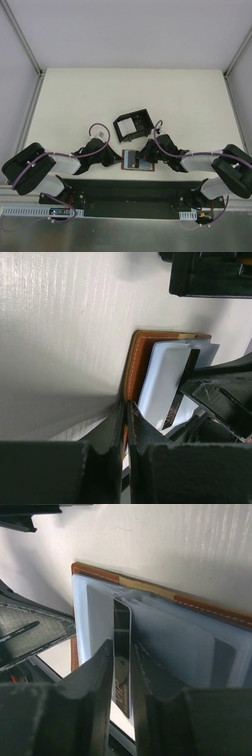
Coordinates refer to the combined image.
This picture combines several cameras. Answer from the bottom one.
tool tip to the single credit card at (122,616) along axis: 0.7cm
